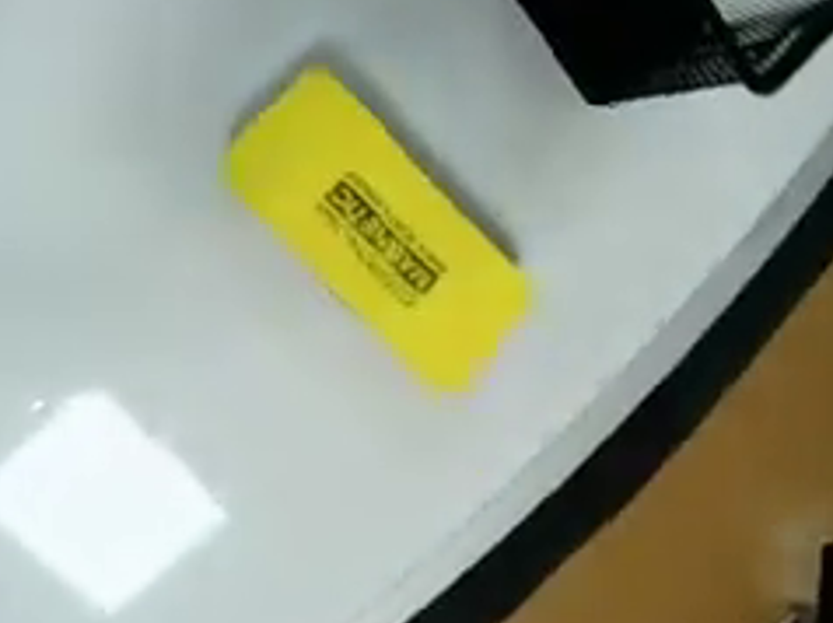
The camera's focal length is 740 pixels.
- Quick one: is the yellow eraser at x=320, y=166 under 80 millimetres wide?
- yes
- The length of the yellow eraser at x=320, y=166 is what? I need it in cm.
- ~10.9 centimetres
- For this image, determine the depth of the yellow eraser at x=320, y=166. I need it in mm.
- ~233 millimetres
